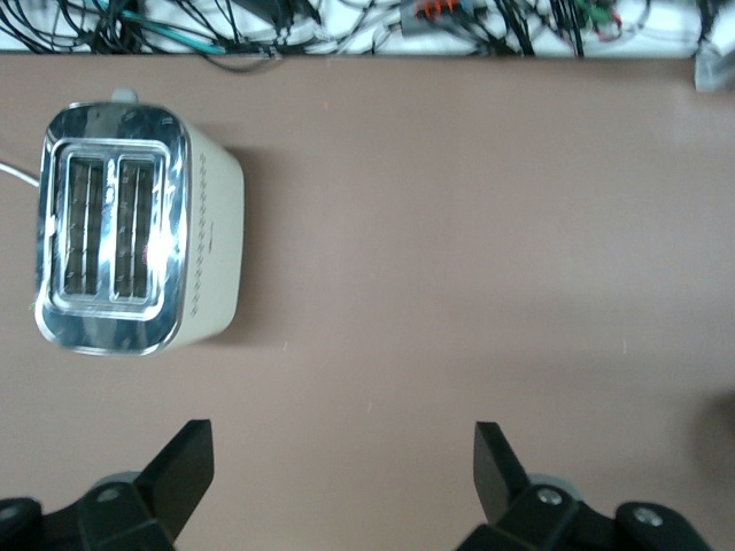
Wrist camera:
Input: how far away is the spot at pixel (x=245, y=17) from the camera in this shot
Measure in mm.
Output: 596 mm.
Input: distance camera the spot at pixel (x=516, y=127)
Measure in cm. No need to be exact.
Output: 58 cm.
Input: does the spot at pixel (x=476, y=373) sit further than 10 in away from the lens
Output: Yes.
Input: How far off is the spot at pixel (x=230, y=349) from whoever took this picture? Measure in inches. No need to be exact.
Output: 24 in.
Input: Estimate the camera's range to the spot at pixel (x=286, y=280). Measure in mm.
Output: 600 mm.
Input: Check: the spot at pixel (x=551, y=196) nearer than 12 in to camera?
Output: No.
